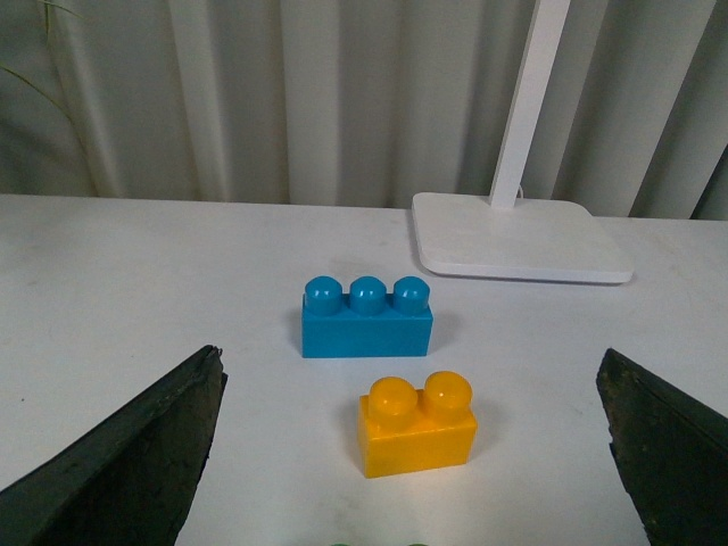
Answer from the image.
Next, the distance between the white table seen at x=138, y=262 and point x=142, y=102.
[A] 10.2 centimeters
[B] 16.0 centimeters
[C] 25.0 centimeters
Answer: [C] 25.0 centimeters
Is point x=142, y=102 more remote from the camera than the white table seen at x=138, y=262?
[A] No
[B] Yes
Answer: [B] Yes
Give me the range from the camera to point x=349, y=507.
[A] 25.1 centimeters
[B] 7.4 centimeters
[C] 13.7 centimeters
Answer: [A] 25.1 centimeters
How far away does point x=238, y=372 sit from the point where this was shot?
[A] 33.4 centimeters
[B] 57.7 centimeters
Answer: [A] 33.4 centimeters
Report the depth value at point x=296, y=92.
[A] 56.2 centimeters
[B] 27.8 centimeters
Answer: [A] 56.2 centimeters
Less than 74 centimeters from the camera: is that where point x=478, y=230 is?
[A] No
[B] Yes
Answer: [B] Yes
